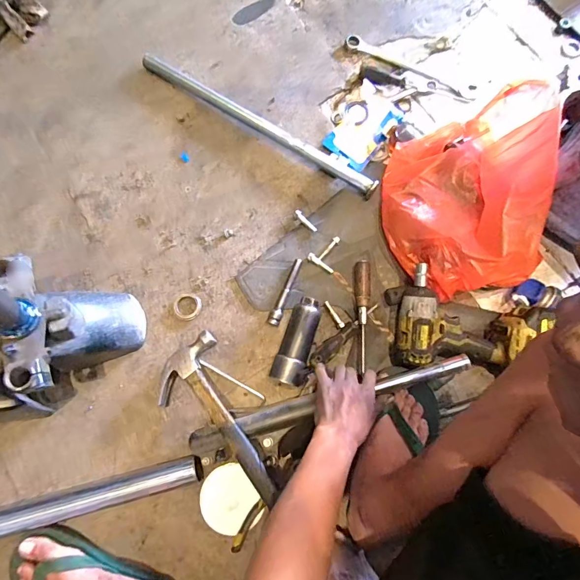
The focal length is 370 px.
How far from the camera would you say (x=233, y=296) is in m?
0.670

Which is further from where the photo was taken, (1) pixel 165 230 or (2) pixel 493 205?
(1) pixel 165 230

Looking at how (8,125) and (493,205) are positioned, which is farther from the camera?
(8,125)

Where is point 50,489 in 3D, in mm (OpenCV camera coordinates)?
(-382, 318, 592)

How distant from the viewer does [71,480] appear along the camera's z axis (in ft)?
1.957

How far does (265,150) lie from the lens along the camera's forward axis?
738 millimetres

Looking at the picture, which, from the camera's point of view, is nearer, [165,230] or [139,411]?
[139,411]

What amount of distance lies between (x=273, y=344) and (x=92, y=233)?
39.9cm

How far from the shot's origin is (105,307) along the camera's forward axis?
0.594m

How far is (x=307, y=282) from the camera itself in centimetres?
67.2

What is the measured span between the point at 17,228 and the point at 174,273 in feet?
1.020

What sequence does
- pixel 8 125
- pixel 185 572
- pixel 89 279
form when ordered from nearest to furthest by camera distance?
1. pixel 185 572
2. pixel 89 279
3. pixel 8 125

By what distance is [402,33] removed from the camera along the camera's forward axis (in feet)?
2.674

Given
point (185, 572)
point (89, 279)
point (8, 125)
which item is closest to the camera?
point (185, 572)

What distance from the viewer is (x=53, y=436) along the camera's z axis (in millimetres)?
607

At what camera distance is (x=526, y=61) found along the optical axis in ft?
2.617

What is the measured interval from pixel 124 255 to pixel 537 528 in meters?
0.682

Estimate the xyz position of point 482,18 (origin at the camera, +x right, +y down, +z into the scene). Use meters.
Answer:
(0.441, -0.620, 0.849)

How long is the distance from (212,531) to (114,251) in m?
0.504

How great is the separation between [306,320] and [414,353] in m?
0.180

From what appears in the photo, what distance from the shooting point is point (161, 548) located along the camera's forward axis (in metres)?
0.574

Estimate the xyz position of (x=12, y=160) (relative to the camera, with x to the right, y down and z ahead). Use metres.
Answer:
(-0.551, -0.256, 0.736)

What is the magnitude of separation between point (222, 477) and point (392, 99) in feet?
2.626
